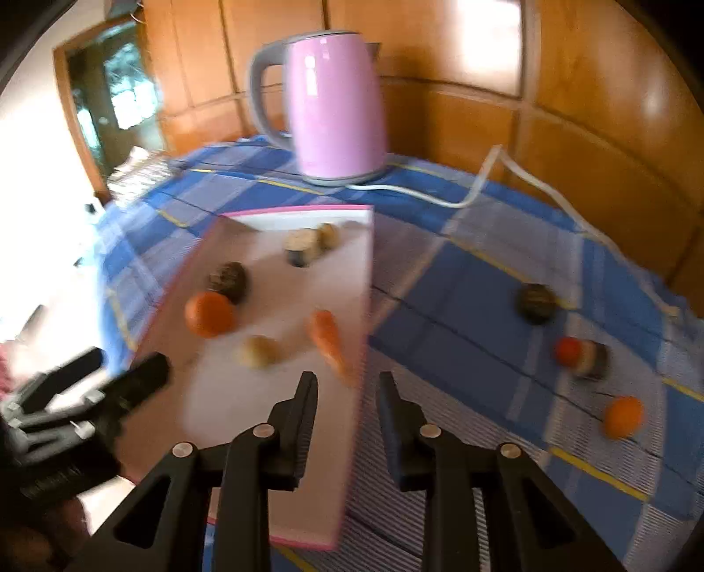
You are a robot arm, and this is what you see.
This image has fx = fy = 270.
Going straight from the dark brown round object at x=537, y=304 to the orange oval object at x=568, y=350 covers 2.0 inches.
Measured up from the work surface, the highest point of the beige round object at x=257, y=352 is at 0.9 inches.
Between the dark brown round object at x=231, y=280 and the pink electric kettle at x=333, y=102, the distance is 10.3 inches.
